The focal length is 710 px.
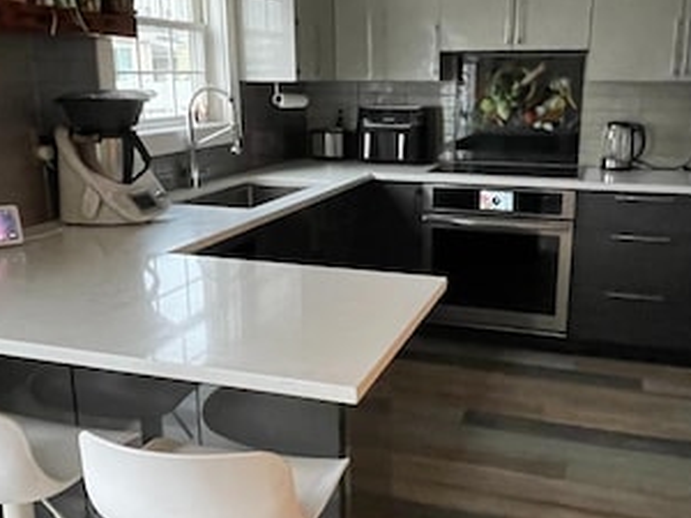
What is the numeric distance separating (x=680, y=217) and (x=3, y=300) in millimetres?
2692

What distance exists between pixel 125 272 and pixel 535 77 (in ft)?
8.62

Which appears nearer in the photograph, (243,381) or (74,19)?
(243,381)

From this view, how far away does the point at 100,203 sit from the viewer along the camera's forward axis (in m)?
2.35

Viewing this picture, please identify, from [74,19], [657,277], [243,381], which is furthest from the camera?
[657,277]

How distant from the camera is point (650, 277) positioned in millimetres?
3169

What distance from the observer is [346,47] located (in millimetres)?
3740

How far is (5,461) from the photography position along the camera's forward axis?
131 cm

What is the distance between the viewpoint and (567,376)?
320cm

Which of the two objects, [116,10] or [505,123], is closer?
[116,10]

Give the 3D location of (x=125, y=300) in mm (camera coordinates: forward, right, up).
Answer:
(1600, -480, -90)

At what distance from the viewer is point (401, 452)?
8.58 feet

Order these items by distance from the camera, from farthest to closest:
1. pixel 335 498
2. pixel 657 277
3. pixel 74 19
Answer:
pixel 657 277 > pixel 74 19 > pixel 335 498

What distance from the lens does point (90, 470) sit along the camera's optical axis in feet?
4.01

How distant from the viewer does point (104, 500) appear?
48.6 inches

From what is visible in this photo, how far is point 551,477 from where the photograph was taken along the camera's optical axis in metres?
2.42

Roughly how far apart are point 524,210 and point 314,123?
1438 mm

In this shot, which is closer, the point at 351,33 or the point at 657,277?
the point at 657,277

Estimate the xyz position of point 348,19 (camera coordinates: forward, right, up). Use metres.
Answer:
(3.71, 0.03, 1.26)

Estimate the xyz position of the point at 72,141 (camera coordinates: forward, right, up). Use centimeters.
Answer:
(237, -88, 39)

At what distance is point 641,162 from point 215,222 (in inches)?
91.8

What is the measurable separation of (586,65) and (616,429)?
1788mm

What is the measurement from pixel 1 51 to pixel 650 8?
2708 millimetres
